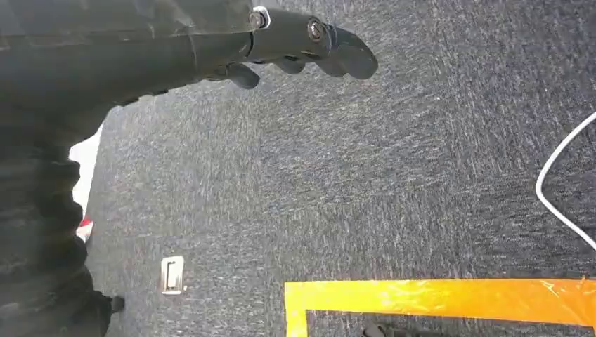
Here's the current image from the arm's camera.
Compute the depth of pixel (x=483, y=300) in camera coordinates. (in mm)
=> roughly 455 millimetres
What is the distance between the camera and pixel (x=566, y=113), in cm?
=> roughly 47.9 centimetres
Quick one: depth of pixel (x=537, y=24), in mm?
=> roughly 548 millimetres
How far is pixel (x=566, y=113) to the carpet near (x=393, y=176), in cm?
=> roughly 28.4 centimetres
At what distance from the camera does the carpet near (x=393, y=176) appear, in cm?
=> roughly 59.9 centimetres
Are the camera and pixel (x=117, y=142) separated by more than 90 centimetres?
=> yes
